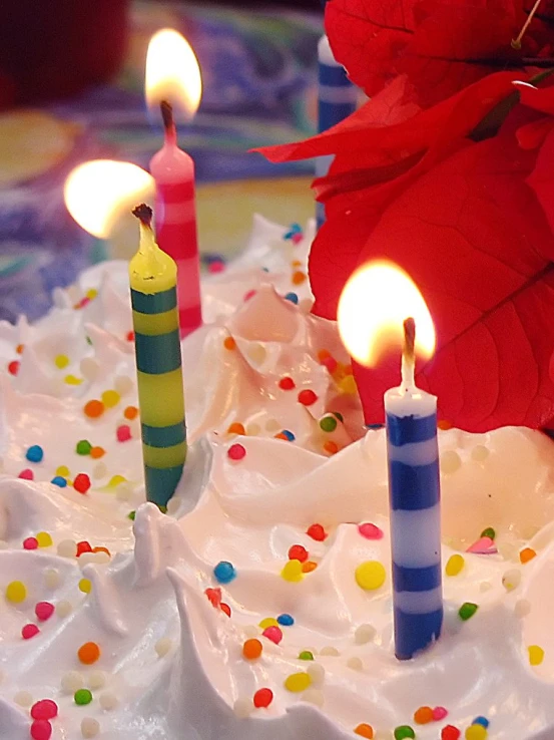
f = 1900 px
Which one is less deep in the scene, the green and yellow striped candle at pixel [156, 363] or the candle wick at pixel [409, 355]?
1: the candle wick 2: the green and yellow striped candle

1

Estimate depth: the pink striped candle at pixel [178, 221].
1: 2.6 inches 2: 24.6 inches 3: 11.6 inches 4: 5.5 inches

3

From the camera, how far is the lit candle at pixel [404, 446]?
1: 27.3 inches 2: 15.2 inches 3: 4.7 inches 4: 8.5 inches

4

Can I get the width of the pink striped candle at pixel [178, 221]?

0.2 inches

